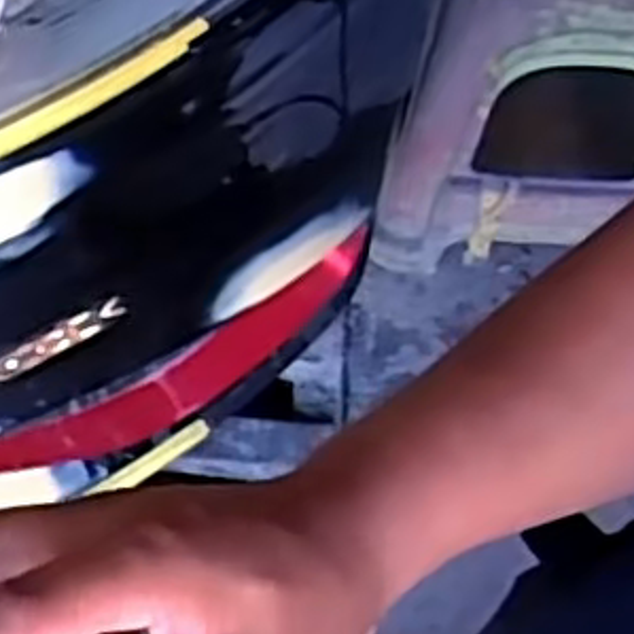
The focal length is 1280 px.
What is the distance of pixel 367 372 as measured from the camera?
5.247 ft

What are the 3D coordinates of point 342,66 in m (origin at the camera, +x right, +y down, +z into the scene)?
(0.016, -0.161, 0.830)

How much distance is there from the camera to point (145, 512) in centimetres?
33.1

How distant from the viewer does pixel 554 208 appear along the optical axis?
4.955 ft

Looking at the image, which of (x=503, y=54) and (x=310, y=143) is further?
(x=503, y=54)

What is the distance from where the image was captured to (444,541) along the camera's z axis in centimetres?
37.0

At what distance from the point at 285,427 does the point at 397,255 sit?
26.7 centimetres

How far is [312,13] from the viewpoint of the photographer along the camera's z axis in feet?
2.594

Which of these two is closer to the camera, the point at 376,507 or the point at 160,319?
the point at 376,507

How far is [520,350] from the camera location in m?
0.393

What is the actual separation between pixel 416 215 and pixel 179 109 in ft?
2.672

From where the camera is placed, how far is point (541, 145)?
1.773 m

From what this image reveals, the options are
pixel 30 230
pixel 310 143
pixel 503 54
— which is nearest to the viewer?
pixel 30 230

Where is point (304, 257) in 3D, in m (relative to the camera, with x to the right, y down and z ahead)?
(-0.010, -0.044, 0.952)

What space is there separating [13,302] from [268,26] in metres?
0.244

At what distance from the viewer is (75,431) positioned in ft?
3.509

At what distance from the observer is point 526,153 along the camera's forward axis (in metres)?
1.786

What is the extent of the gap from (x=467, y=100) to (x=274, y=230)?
1.775 ft

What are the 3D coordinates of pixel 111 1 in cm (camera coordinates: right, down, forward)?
(-11.4, -17.4, 70.0)

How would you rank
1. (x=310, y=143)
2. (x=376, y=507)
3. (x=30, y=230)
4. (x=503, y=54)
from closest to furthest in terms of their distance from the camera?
(x=376, y=507) → (x=30, y=230) → (x=310, y=143) → (x=503, y=54)

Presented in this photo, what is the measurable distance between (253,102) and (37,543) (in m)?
0.502

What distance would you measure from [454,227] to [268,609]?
1267 mm
